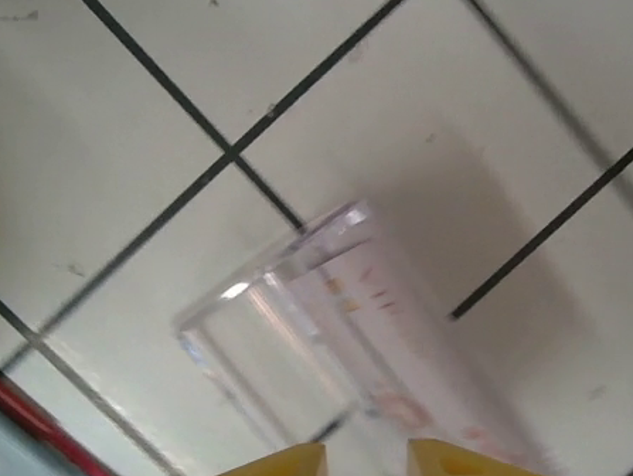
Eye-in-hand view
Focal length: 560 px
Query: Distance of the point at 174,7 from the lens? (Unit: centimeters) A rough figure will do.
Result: 20 centimeters
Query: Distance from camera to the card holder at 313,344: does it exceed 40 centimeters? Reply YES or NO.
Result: NO
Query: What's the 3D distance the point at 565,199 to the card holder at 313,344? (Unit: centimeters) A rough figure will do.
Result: 11 centimeters
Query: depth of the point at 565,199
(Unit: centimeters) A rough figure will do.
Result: 20 centimeters
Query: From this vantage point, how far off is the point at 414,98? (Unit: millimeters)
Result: 202 millimeters
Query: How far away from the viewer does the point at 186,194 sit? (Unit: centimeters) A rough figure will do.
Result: 21 centimeters
